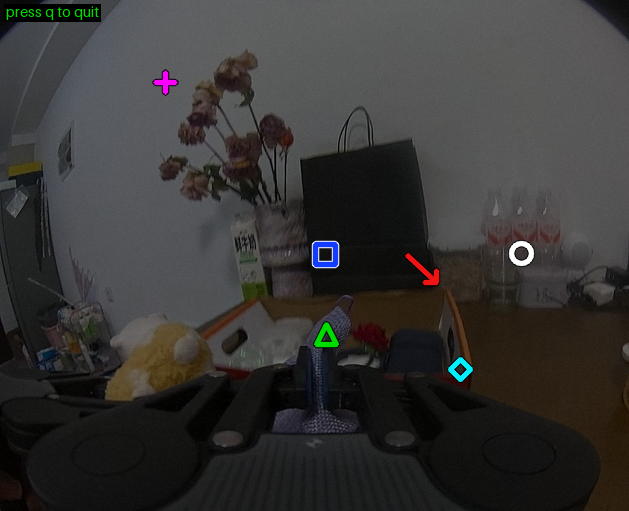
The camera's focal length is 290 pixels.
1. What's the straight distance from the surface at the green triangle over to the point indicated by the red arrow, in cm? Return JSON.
{"answer_cm": 47.6}
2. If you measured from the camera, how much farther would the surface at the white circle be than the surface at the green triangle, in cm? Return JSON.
{"answer_cm": 33.9}
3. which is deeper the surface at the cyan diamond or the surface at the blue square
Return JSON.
{"answer": "surface at the blue square"}
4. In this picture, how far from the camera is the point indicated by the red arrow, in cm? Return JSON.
{"answer_cm": 55.2}
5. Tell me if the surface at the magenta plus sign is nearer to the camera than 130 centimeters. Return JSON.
{"answer": true}
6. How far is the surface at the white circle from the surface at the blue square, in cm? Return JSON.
{"answer_cm": 42.1}
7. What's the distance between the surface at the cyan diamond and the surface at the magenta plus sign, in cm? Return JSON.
{"answer_cm": 125.5}
